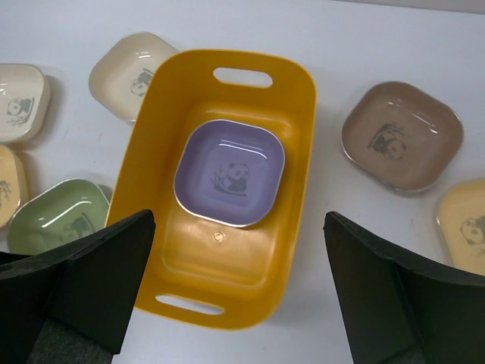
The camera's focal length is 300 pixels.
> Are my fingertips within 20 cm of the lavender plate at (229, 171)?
No
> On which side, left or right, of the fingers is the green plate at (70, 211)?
left
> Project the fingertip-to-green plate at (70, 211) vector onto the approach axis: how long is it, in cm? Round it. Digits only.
17
